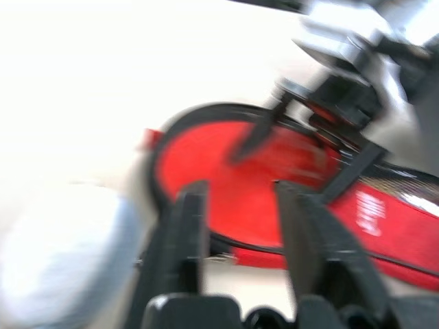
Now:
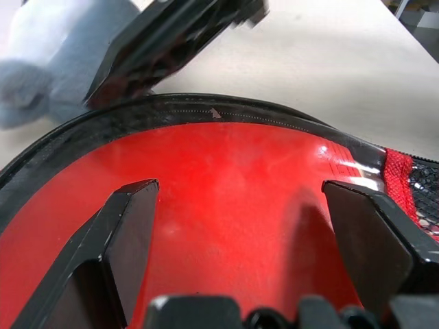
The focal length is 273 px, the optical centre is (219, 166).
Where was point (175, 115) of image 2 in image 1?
[243, 113]
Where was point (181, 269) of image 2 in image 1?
[244, 174]
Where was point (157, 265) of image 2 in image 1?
[234, 171]
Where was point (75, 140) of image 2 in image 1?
[198, 119]
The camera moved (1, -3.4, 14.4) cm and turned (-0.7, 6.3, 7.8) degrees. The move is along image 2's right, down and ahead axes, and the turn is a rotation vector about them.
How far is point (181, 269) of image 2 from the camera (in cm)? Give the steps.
Match in image 1: (244, 174)
Lens distortion: small
With the camera's turn undone = (244, 174) rotated by (0.7, -6.3, -7.8) degrees = (215, 169)
Shift in y = 169 - 269 = -100 px
Pixels from centre = 169 - 166 = 3 px
Depth = (focal length * move down - pixels from centre * move ahead) / shift = (273 * (-3.4) - 3 * 14.4) / (-100) = (-928.2 - 43.2) / (-100) = -971.4 / (-100) = 9.7 cm
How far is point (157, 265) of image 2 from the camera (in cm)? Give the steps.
Match in image 1: (234, 171)
Lens distortion: small
With the camera's turn undone = (234, 171) rotated by (0.7, -6.3, -7.8) degrees = (204, 168)
Shift in y = 168 - 265 = -97 px
Pixels from centre = 168 - 166 = 2 px
Depth = (focal length * move down - pixels from centre * move ahead) / shift = (273 * (-3.4) - 2 * 14.4) / (-97) = (-928.2 - 28.8) / (-97) = -957 / (-97) = 9.9 cm
